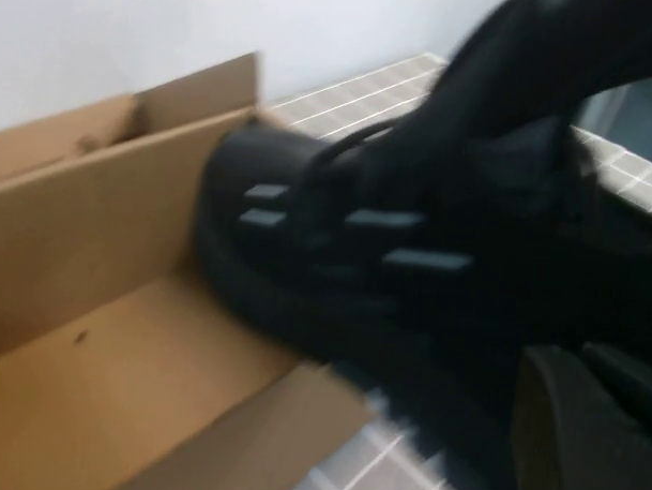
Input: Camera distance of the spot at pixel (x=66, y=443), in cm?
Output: 40.1
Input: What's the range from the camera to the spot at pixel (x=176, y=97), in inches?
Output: 23.5
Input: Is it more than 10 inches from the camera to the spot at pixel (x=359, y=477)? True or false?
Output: True
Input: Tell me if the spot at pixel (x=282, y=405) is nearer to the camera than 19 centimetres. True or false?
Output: False
